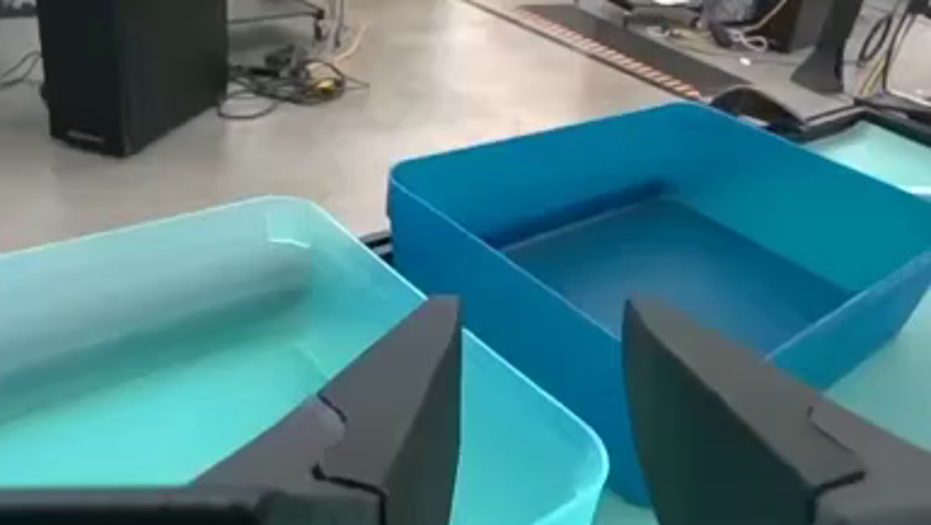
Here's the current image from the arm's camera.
<question>TCP to the turquoise bin at (88, 361), side/vertical/depth components? No need to be exact.</question>
<answer>left by 17 cm / down by 12 cm / forward by 18 cm</answer>
